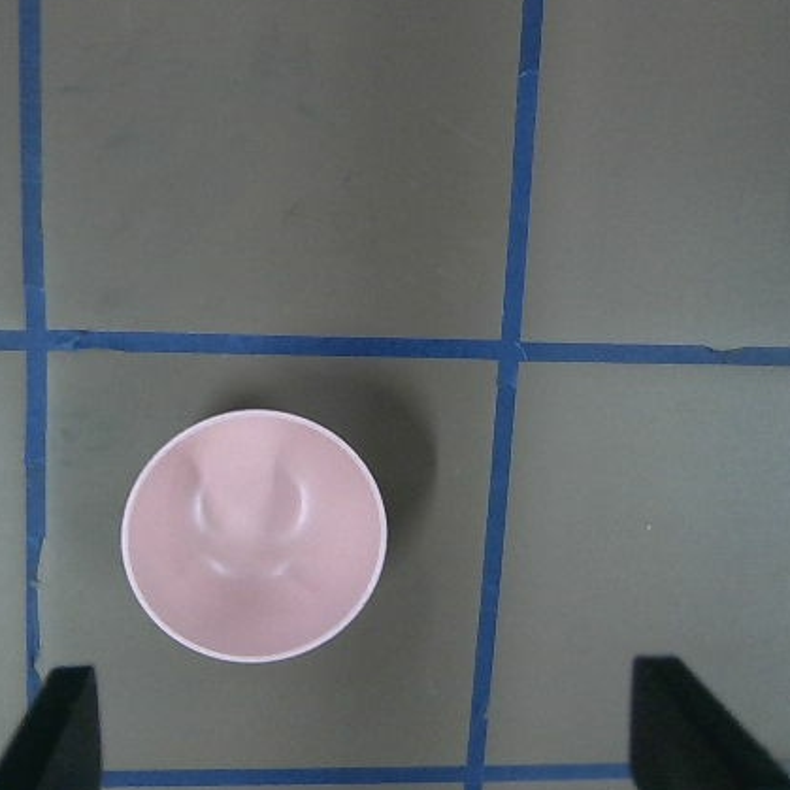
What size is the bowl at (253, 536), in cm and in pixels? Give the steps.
True span ≈ 11.8 cm
Edge pixels: (121, 536), (387, 536)
Span in pixels = 387 − 121 = 266 px
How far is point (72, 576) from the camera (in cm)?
44.0
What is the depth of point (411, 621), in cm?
45.3
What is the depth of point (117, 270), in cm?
41.4
